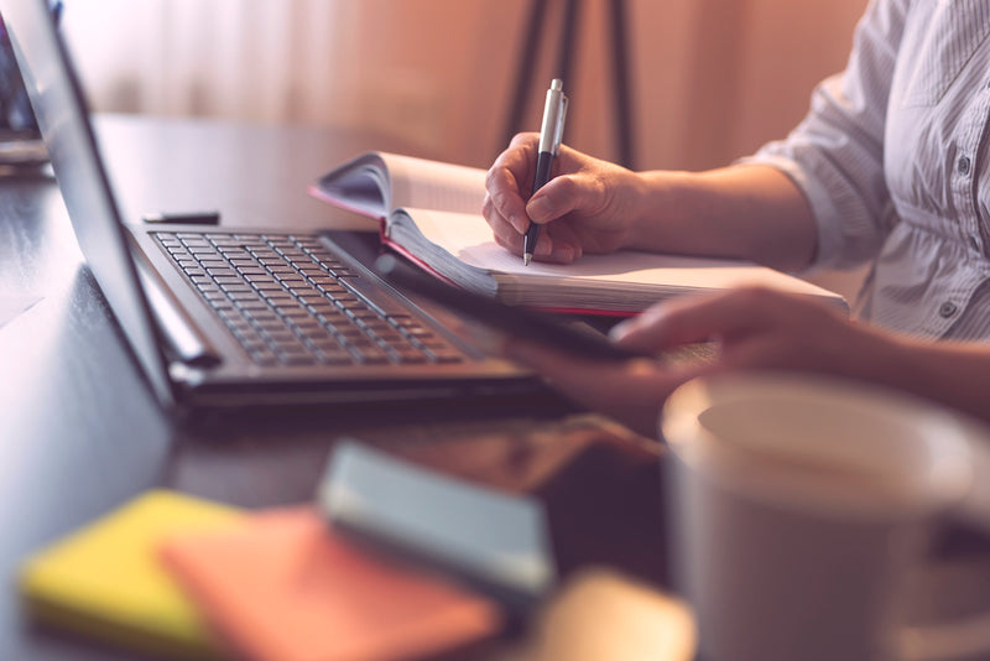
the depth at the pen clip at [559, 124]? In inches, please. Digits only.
41.0
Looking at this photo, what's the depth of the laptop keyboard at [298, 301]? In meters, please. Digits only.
0.871
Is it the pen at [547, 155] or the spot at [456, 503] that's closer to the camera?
spot at [456, 503]
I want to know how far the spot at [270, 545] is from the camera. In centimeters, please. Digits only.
61.6
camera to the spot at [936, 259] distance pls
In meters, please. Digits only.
1.138
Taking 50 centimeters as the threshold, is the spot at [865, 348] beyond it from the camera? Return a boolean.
true
